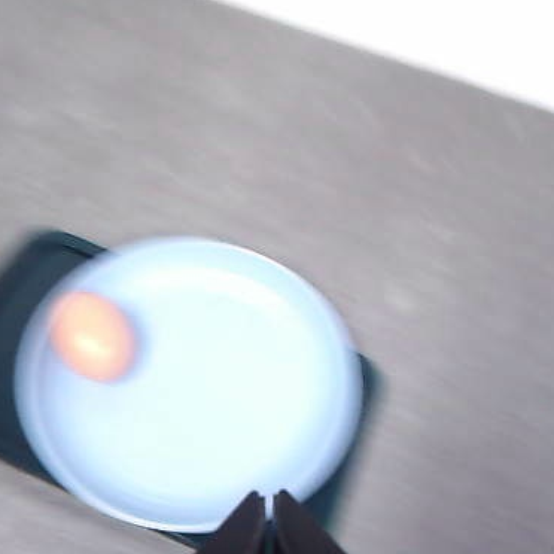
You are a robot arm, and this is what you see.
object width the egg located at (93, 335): 5 centimeters
